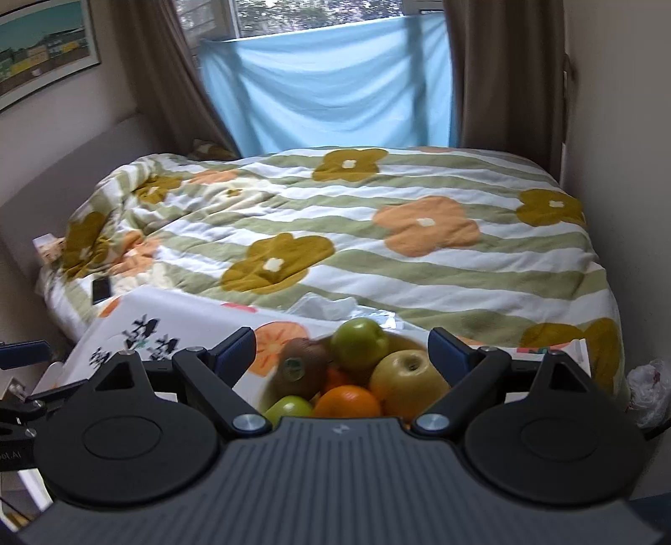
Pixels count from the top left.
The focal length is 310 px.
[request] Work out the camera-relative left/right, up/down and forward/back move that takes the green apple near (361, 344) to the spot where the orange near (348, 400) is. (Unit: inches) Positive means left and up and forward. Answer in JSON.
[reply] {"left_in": 0.5, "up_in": -1.3, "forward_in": -2.0}
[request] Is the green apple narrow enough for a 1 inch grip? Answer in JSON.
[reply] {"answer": false}
